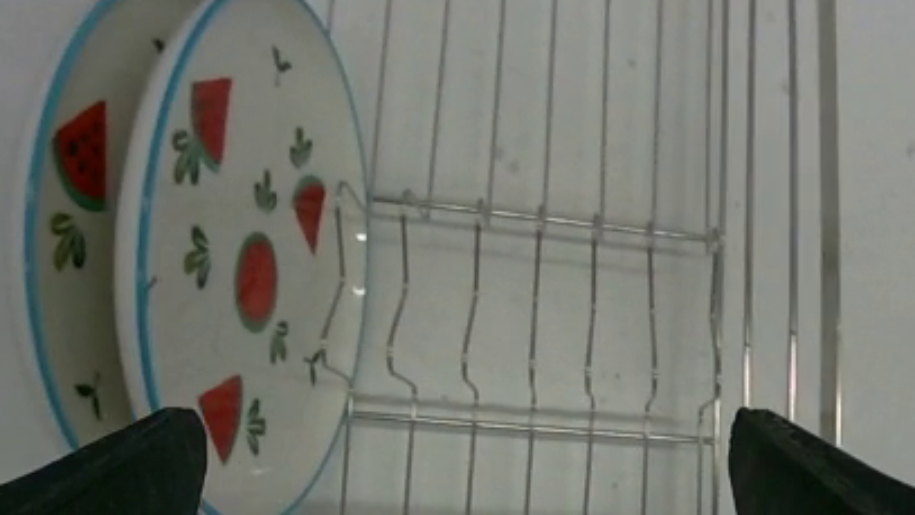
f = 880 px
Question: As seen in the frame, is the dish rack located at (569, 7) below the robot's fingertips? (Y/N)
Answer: N

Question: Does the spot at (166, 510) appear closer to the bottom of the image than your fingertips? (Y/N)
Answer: Y

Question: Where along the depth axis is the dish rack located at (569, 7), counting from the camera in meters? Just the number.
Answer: 0.502

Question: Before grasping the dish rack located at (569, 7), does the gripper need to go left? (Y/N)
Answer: N

